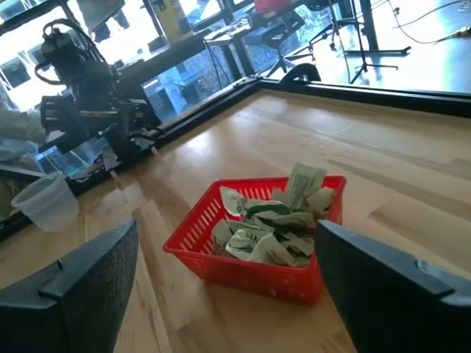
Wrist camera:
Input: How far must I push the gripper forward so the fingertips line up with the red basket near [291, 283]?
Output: Still 4.1 in.
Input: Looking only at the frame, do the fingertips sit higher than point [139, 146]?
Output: No.
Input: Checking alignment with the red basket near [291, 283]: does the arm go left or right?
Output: Confirmed: right.
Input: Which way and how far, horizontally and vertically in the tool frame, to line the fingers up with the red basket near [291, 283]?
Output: It's 2.4 in to the right and 4.2 in down.
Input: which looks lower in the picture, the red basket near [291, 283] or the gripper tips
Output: The red basket near [291, 283] is lower in the picture.
